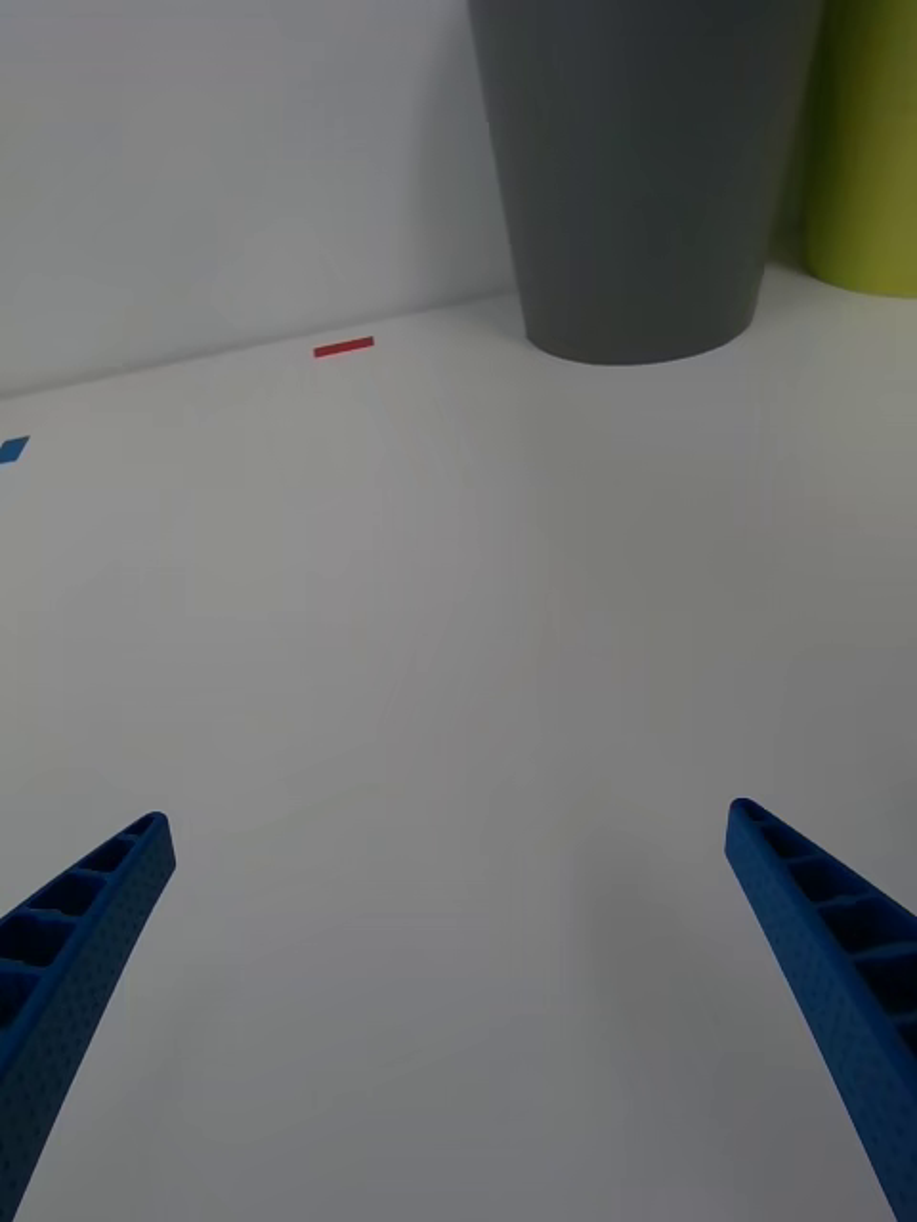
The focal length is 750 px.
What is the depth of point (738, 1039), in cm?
18.4
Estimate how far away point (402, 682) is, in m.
0.292
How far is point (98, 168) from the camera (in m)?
0.502
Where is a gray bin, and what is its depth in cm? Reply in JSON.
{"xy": [639, 180], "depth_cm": 39.3}
